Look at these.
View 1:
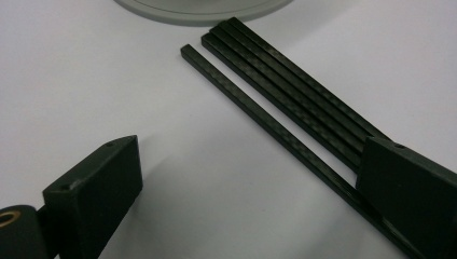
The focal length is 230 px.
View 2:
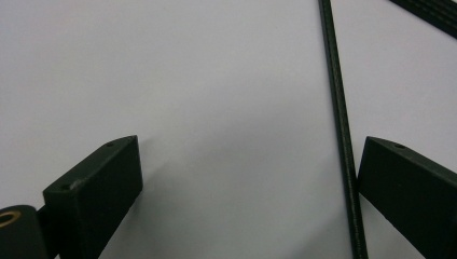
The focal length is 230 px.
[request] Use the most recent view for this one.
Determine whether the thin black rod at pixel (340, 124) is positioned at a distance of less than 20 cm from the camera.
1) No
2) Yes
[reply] 2
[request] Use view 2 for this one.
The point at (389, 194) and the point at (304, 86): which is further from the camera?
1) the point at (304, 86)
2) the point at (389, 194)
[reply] 1
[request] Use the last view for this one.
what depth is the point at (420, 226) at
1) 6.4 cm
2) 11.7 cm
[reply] 1
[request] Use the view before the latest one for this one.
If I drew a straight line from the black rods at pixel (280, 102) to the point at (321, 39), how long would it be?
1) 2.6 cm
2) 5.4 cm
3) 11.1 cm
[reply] 2
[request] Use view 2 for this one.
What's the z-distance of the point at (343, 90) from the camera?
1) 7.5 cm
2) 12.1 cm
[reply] 2
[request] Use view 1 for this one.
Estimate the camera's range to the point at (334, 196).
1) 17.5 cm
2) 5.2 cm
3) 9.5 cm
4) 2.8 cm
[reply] 3
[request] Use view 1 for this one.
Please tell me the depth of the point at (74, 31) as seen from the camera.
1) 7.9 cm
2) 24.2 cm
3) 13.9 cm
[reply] 3
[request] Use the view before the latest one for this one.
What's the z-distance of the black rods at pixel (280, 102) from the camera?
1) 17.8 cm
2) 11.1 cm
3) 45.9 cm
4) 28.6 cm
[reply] 2
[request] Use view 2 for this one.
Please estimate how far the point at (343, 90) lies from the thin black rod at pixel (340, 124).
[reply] 2.1 cm
